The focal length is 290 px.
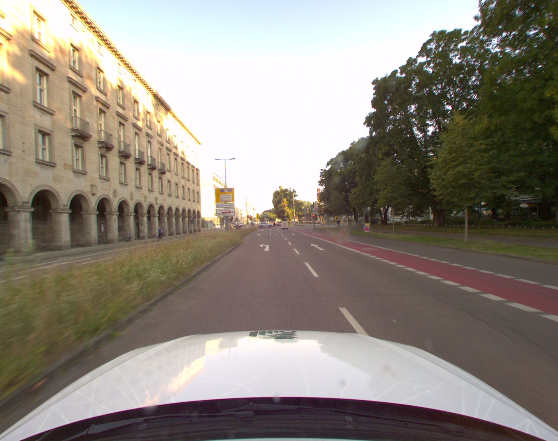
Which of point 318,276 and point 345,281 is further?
point 318,276

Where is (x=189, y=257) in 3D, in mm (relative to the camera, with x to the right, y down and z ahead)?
(-2577, 1037, 8234)

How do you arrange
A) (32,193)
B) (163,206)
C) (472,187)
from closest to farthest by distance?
(472,187) < (32,193) < (163,206)

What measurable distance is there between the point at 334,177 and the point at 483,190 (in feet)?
110

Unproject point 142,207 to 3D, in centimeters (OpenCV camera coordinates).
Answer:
(-1725, -163, 3583)

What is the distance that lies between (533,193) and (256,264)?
16.8 m

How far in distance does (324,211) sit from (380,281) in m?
49.2

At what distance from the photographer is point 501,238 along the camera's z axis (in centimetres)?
1872

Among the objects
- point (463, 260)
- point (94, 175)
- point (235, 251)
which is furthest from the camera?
point (94, 175)

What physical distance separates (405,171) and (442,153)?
1203cm

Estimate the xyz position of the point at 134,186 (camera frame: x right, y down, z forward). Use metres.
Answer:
(-17.12, -3.94, 33.77)

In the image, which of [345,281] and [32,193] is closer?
[345,281]

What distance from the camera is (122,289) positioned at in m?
4.93

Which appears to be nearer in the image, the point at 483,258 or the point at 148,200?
the point at 483,258

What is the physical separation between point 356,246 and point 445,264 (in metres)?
7.55

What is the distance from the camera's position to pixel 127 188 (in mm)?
31944

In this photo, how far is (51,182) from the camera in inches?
814

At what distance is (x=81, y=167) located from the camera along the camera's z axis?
24.3 meters

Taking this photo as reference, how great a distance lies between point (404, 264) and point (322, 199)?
46451 mm

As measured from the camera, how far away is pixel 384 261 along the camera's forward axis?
36.1ft

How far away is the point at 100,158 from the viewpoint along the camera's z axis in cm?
2702

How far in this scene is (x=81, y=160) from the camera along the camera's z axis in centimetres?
2425

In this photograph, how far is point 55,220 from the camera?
70.4ft
